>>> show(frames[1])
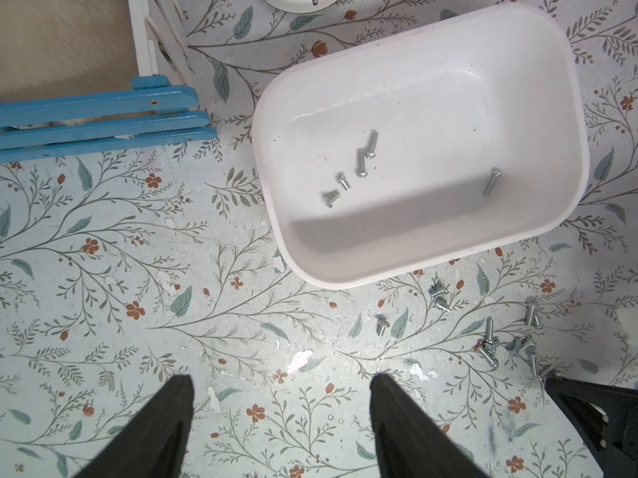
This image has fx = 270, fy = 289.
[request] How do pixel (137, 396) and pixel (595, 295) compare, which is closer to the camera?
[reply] pixel (137, 396)
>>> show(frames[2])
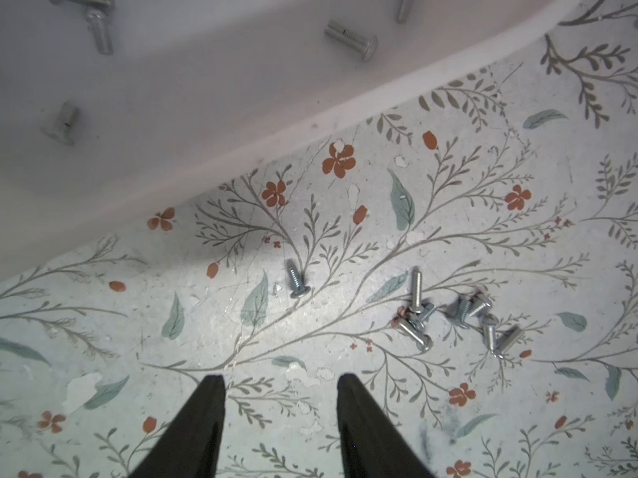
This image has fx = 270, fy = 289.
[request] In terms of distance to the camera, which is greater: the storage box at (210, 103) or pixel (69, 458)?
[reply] pixel (69, 458)
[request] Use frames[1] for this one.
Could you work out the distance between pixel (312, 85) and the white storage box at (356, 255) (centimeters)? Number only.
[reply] 15.1
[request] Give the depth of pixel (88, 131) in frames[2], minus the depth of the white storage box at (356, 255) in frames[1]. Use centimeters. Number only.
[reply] -16.7
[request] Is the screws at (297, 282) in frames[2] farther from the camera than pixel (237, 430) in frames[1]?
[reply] Nope
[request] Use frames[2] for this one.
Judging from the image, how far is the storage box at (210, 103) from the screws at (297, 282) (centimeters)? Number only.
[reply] 9.4
